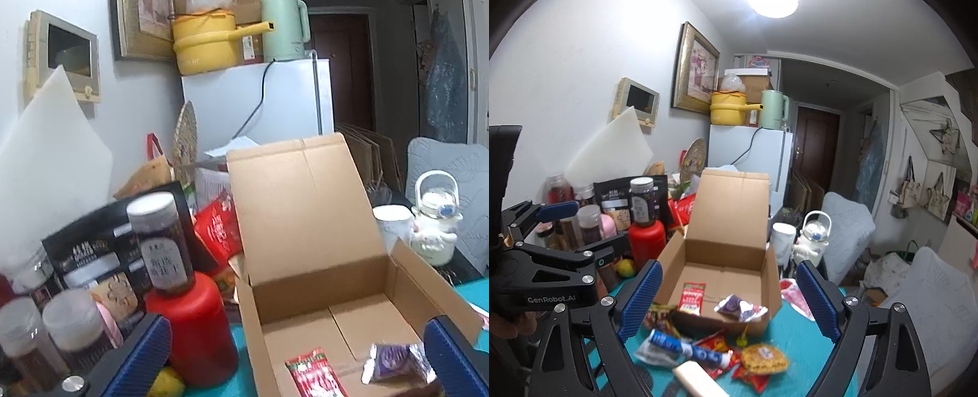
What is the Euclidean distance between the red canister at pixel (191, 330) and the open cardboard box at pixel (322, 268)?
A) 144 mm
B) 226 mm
B) 226 mm
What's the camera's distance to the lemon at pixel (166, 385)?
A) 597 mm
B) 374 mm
B) 374 mm
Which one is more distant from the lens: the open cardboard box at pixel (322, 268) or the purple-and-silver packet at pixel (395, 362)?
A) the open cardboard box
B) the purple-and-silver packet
A) the open cardboard box
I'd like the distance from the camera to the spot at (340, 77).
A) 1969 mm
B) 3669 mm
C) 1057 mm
B) 3669 mm
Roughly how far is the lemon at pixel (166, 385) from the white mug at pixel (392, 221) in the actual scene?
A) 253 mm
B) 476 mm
B) 476 mm
